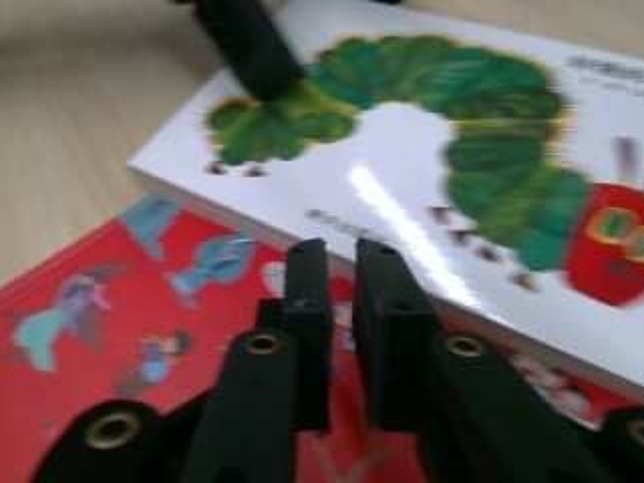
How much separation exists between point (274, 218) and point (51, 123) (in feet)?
0.49

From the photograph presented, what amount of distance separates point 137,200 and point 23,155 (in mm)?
71

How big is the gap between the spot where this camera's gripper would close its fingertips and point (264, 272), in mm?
36

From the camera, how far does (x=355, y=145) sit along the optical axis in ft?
0.49

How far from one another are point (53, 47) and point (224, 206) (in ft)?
0.64

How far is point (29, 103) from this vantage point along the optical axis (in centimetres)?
21.7

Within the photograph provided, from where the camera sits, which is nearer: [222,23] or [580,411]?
[580,411]

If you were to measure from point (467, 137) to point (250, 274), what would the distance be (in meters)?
0.09

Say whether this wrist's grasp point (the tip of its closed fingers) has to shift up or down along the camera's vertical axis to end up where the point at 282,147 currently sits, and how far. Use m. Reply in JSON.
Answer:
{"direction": "up", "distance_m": 0.039}

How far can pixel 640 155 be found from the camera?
0.14 m

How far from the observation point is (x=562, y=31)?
0.22 metres

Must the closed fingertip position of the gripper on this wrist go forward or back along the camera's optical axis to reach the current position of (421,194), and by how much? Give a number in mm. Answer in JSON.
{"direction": "forward", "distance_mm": 25}

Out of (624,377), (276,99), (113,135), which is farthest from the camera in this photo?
(113,135)

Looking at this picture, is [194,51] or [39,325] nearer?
[39,325]

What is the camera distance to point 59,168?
0.19 meters

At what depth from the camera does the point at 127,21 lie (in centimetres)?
25.6

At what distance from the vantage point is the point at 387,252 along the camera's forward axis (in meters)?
0.09

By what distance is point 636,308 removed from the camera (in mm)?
116

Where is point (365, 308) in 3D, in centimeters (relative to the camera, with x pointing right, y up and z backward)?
(0.8, -1.3, -8.2)

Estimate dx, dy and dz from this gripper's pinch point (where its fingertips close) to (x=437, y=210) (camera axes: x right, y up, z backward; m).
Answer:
(0.033, 0.016, -0.022)

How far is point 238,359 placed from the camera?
0.06 metres

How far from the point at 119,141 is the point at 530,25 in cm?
21.0

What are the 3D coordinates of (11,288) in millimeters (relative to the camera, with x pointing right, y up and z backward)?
(-108, -16, -145)

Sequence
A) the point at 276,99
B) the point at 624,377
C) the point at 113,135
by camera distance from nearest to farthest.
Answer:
the point at 624,377, the point at 276,99, the point at 113,135

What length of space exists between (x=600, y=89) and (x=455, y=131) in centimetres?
5.7

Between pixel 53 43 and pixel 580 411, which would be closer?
pixel 580 411

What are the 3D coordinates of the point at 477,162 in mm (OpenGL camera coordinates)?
(50, 26, -144)
